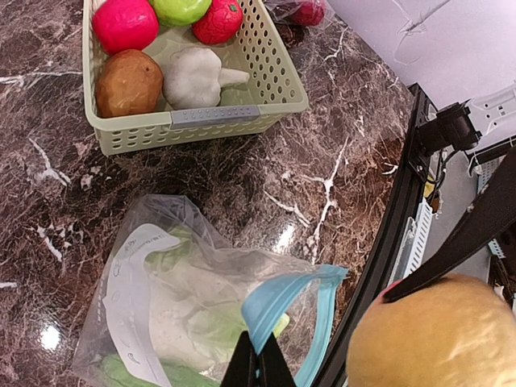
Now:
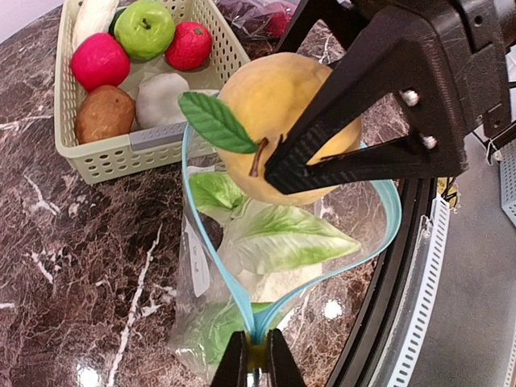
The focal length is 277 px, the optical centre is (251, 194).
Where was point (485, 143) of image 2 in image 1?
[469, 156]
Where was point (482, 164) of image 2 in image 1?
[463, 174]
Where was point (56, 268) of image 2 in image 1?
[66, 244]
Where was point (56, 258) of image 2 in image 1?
[65, 234]
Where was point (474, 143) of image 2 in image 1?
[459, 155]
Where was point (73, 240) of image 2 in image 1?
[86, 215]
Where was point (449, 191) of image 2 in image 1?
[433, 197]
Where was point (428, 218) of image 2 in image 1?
[414, 220]
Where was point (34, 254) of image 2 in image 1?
[40, 228]
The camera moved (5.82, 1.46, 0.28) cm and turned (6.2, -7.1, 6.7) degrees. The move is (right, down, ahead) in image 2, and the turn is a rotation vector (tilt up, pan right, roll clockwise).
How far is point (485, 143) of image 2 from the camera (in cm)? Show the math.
Same point in image 1: (469, 156)
Lens distortion: too large to triangulate
Estimated depth ≈ 56.9 cm
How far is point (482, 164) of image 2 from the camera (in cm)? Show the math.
Same point in image 1: (463, 174)
Lens distortion: too large to triangulate
Estimated depth ≈ 52.3 cm
